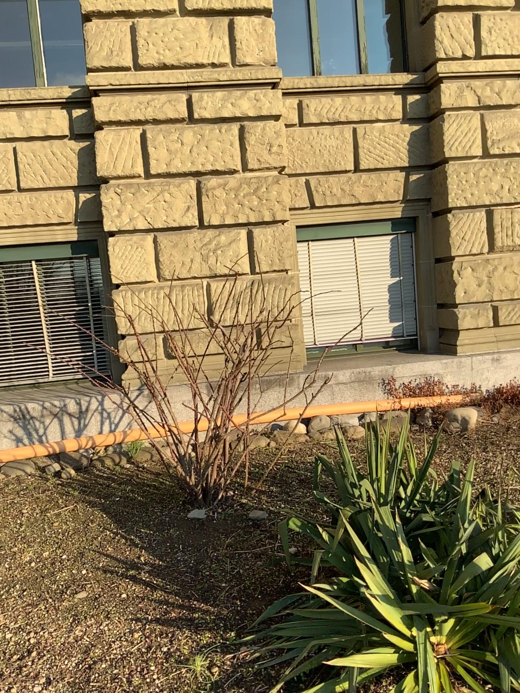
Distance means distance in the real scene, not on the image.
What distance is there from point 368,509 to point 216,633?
828 millimetres

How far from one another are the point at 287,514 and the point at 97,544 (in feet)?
3.72

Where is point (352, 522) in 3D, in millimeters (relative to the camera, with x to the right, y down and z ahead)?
(405, 798, 2496)

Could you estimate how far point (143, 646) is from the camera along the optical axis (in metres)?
2.38

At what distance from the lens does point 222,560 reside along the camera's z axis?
9.98 ft

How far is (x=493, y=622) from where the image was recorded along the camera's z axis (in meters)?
1.86

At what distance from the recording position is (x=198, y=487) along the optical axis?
3.89 m

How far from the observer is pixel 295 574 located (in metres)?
2.85

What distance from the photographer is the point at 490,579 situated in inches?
74.7

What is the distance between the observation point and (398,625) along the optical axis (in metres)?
2.04

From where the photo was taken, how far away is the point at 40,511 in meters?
3.92

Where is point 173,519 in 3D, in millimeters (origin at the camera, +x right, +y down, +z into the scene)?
(-538, 1138, 3613)

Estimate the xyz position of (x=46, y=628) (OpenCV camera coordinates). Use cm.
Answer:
(-94, 128, 255)

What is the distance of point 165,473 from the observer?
4496 millimetres
